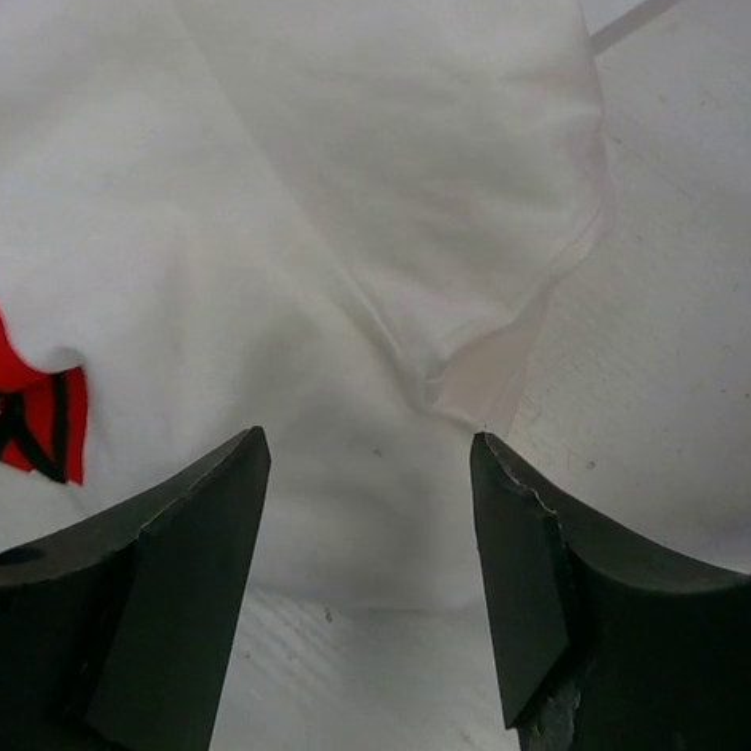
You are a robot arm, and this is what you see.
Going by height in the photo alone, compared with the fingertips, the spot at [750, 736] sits lower.
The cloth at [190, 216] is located 0.08 m from the end effector's fingertips.
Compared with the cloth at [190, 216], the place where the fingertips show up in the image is lower.
